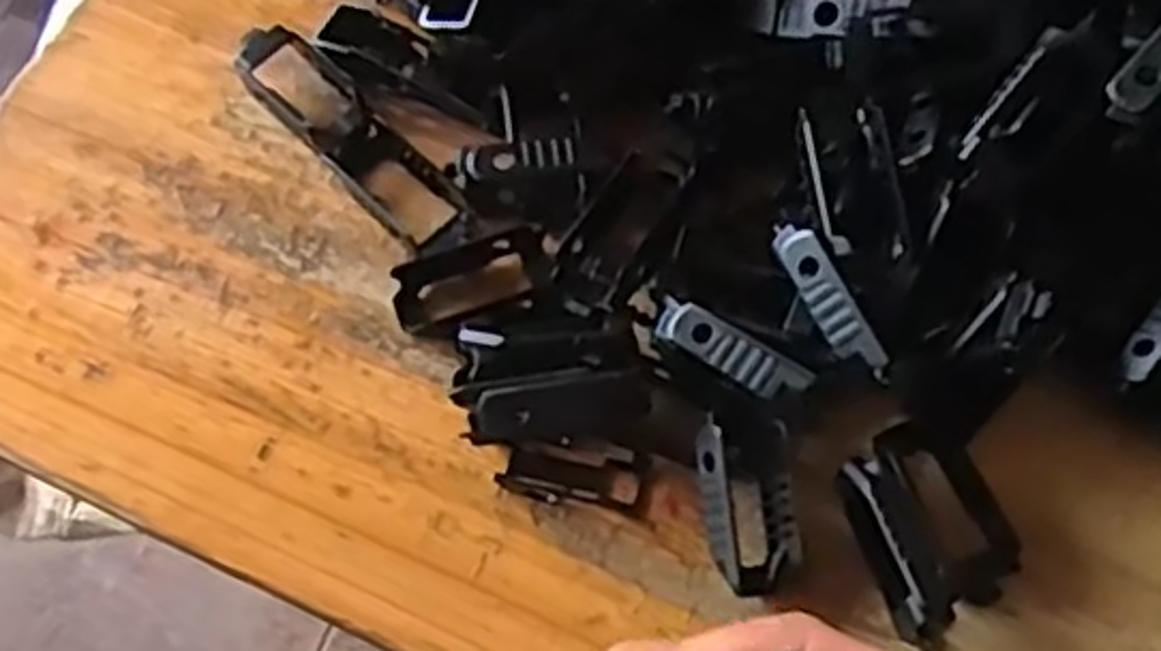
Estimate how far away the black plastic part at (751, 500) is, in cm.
32.1
